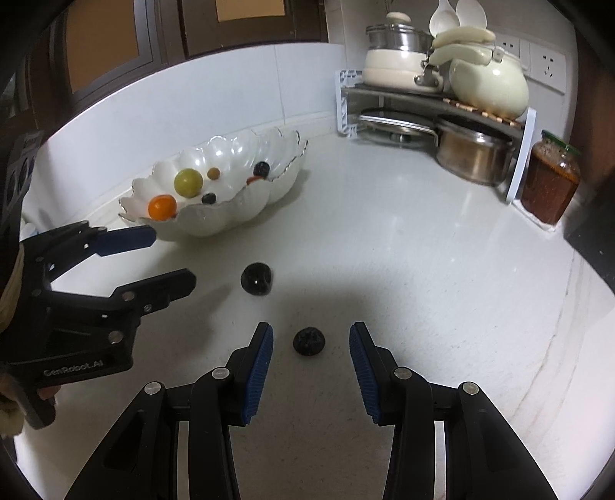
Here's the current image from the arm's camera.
The wrinkled fruit at pixel [308, 340]: how wide?
Answer:
The true width of the wrinkled fruit at pixel [308, 340] is 2.3 cm.
The glossy fruit at pixel [256, 279]: how wide?
Answer:
The true width of the glossy fruit at pixel [256, 279] is 2.8 cm.
At what distance from the camera does the bowl appear?
Answer:
From the viewpoint of this photo, the bowl is 22.1 cm away.
Which is nearer to the camera, would you say: the wrinkled fruit at pixel [308, 340] or the glossy fruit at pixel [256, 279]?
Answer:
In this photo, of the wrinkled fruit at pixel [308, 340] and the glossy fruit at pixel [256, 279], the one closer to the camera is the wrinkled fruit.
How far from the glossy fruit at pixel [256, 279] is the bowl at pixel [246, 200]?
Answer:
A string stretched from the bowl to the glossy fruit at pixel [256, 279] would measure 8.2 cm.
